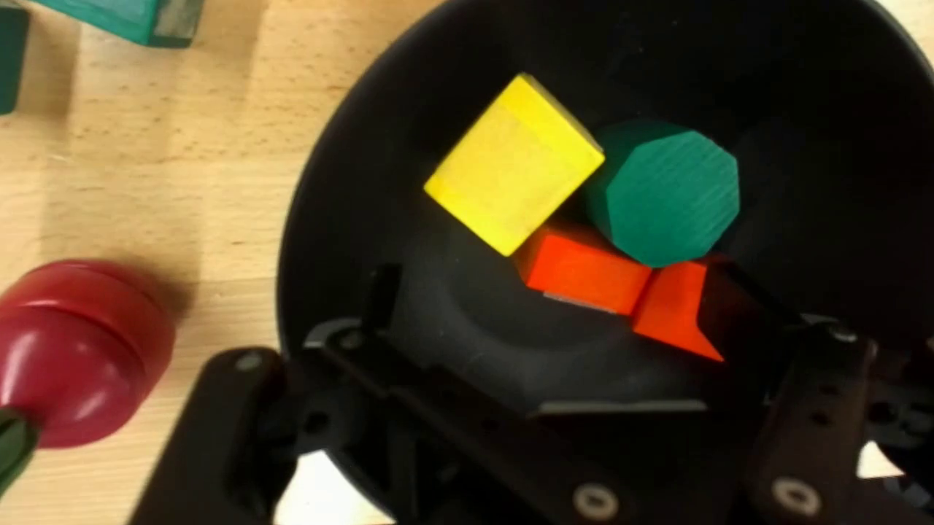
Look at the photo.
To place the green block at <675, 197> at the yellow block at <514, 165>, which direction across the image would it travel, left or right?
left
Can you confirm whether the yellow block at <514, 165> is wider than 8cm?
no
